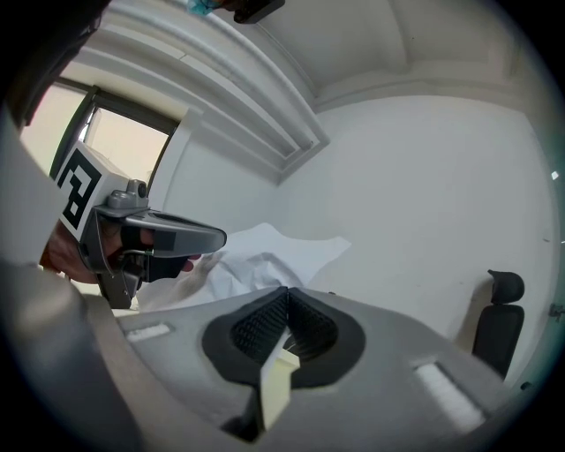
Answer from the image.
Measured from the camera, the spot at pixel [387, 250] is 0.659 meters away.
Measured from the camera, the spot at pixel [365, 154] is 0.832 meters away.
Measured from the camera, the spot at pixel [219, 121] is 0.883 meters away.
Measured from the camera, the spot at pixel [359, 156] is 0.865 meters away.
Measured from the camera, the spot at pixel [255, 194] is 1.267 meters away.
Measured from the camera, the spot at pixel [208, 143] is 0.879 meters away.
